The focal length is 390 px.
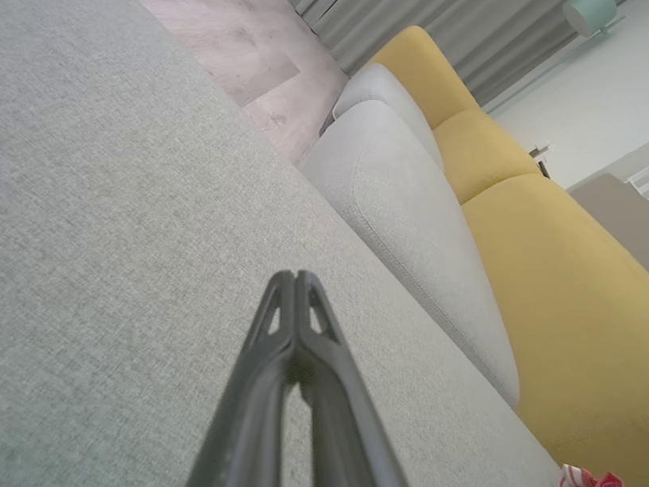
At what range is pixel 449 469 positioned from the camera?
0.905 ft

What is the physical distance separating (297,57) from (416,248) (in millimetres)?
2116

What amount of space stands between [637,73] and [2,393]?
289.4 cm

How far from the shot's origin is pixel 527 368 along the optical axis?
89.6 centimetres

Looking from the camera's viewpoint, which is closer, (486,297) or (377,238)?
(377,238)

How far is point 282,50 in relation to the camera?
2.189 metres

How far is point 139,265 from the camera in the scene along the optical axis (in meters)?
0.168

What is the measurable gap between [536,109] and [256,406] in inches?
124.35

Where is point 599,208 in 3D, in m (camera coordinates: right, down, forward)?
(1.111, -0.142, 1.653)

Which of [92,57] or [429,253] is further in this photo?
[429,253]

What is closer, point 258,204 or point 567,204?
point 258,204

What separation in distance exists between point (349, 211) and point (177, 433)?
0.506m

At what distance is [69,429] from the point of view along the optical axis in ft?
0.379

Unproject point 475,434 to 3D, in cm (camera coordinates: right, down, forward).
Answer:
(13.1, 16.6, 34.4)

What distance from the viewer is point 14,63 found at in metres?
0.177

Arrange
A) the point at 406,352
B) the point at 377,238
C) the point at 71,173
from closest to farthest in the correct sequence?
the point at 71,173, the point at 406,352, the point at 377,238

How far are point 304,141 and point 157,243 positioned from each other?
153.5cm

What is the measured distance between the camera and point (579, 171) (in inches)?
74.02

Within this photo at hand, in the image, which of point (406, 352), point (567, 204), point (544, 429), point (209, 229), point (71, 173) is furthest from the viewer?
point (567, 204)

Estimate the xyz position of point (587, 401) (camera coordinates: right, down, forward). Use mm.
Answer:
(502, 303, 765)

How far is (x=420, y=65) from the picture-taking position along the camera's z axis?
265.1 cm

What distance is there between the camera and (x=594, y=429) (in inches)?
28.98

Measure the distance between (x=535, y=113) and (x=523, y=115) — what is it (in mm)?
109
